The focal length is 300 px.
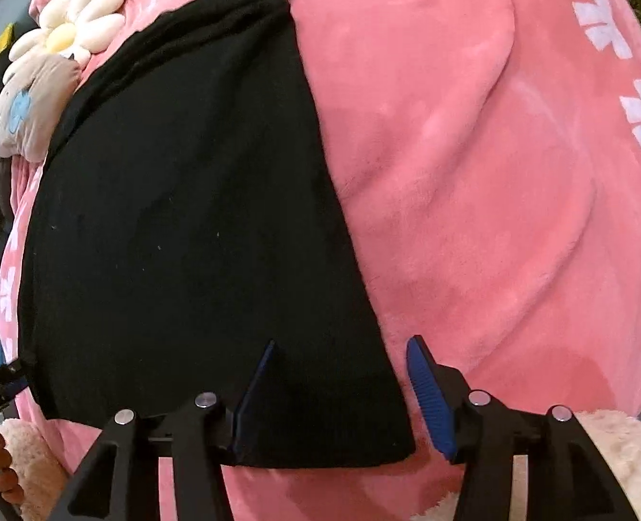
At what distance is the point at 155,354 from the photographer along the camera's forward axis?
0.135 metres

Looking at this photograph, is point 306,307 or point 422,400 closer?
point 422,400

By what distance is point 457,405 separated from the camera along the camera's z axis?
6.8 centimetres

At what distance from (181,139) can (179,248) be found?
7.5 centimetres

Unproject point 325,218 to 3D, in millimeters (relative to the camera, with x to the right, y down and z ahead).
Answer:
(2, -20, 137)

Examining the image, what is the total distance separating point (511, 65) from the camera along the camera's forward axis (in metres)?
0.161

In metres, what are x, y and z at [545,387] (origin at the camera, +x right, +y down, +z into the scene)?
(0.114, 0.065, 0.107)

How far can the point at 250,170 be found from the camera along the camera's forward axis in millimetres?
151

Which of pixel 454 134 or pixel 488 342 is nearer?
pixel 488 342

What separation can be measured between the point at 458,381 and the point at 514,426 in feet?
0.080

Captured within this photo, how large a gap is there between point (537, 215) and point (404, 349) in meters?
0.102

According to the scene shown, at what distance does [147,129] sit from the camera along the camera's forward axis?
179mm

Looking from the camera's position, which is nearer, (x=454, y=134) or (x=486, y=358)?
(x=486, y=358)

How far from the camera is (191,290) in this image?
14.0cm

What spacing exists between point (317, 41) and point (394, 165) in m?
0.137

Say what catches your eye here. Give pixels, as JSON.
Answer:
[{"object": "daisy cushion", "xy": [68, 21]}, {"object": "cream fluffy rug", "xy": [619, 471]}, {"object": "beige plush", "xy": [30, 108]}]

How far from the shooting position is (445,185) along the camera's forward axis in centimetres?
13.0

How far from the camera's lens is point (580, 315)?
0.112 meters
